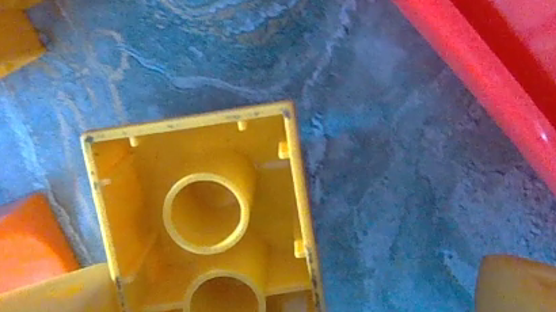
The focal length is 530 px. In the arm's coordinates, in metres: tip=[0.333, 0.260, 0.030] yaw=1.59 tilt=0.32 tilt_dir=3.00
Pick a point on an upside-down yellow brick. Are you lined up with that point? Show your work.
Upside-down yellow brick: at (213, 281)
Where the gripper would land: (308, 285)
Gap right in the picture ≈ -0.016 m
Gap up in the picture ≈ 0.005 m
Picture right, in the arm's axes = (cos(yaw), sin(yaw)) = (cos(1.59), sin(1.59)) = (-0.019, 1.000)
Picture up, in the arm's axes = (-sin(yaw), cos(yaw)) = (-1.000, -0.019)
Move = gap right × picture right + gap up × picture up = -0.016 × (-0.019, 1.000) + 0.005 × (-1.000, -0.019) = (-0.005, -0.016) m
New position = tip + move = (0.333, 0.260) + (-0.005, -0.016) = (0.328, 0.244) m
Distance to move = √((-0.005)² + (-0.016)²) = 0.017 m
Lined up (within 0.02 m)? 0.017 < 0.02, so yes
